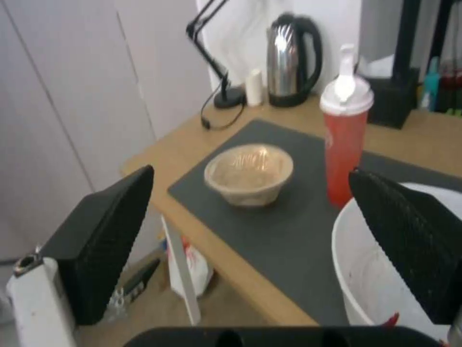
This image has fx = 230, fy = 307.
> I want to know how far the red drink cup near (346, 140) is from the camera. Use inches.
16.8 in
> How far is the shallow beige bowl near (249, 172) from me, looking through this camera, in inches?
23.5 in
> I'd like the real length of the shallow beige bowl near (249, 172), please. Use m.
0.205 m
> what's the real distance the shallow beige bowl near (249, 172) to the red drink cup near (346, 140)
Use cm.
24.1 cm
